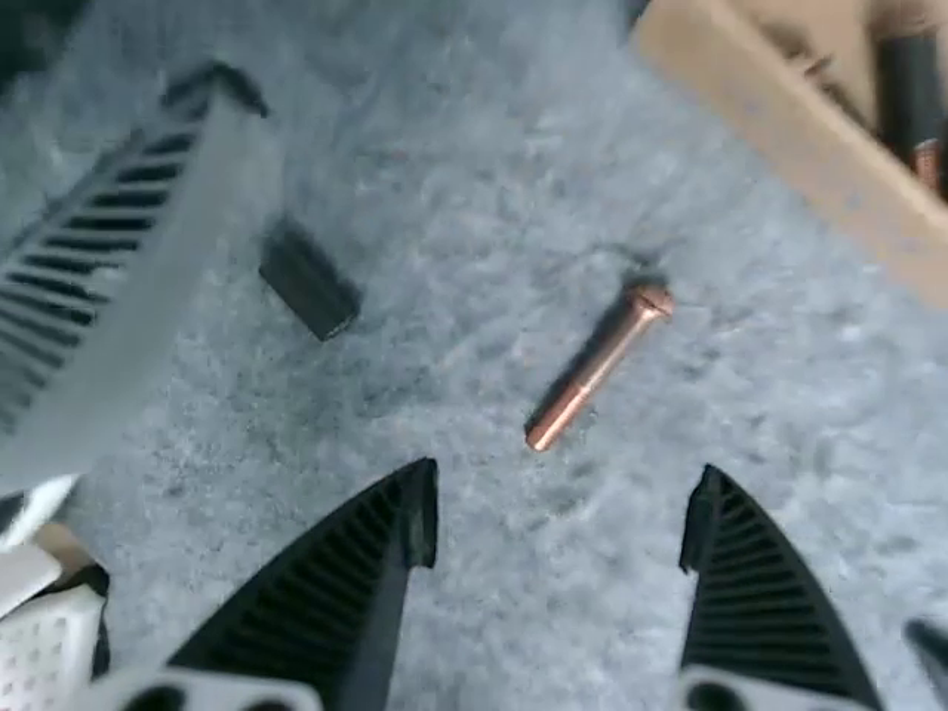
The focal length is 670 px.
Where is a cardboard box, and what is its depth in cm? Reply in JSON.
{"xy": [757, 111], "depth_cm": 21.0}
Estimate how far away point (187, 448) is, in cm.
25.0
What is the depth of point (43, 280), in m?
0.096
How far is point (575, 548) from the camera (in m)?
0.256
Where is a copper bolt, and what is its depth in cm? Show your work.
Position in the image: (597, 372)
Endpoints: (527, 435), (663, 289)
Span in pixels = sqrt((663 - 527)**2 + (435 - 289)**2) = 200 px
Physical span ~ 7.1 cm
Depth = focal length * physical span / span in pixels = 670 * 7.1 / 200 = 23.8 cm
